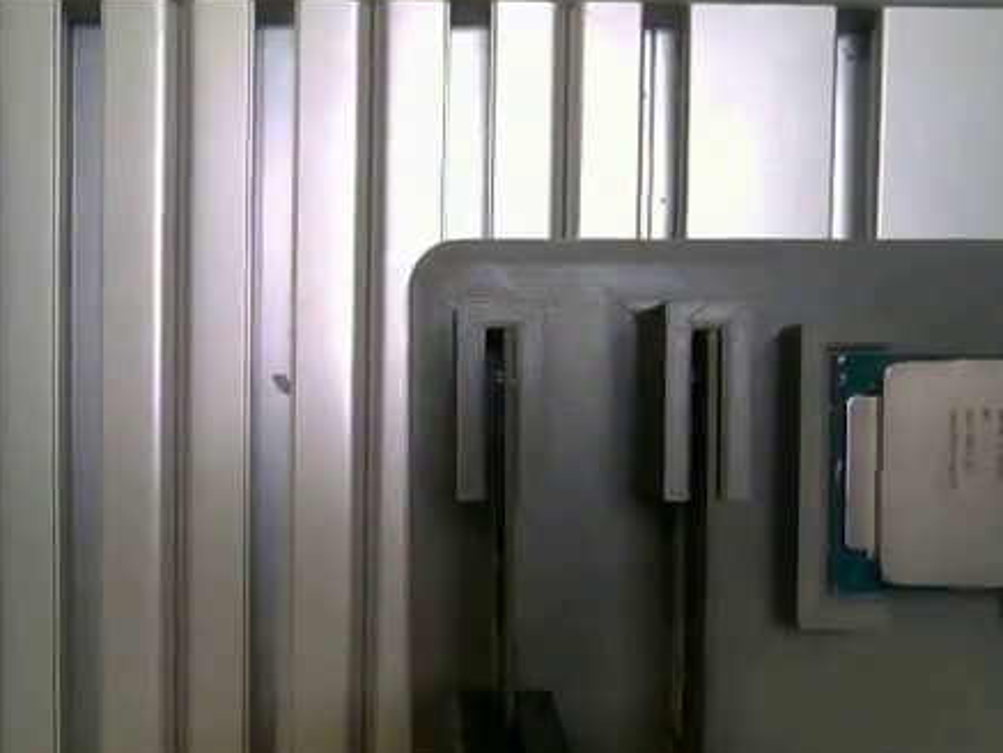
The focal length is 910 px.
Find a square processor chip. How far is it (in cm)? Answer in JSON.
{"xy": [967, 457], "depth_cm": 16.4}
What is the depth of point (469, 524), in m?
0.18
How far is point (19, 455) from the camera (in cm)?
19.0
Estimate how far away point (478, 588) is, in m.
0.18
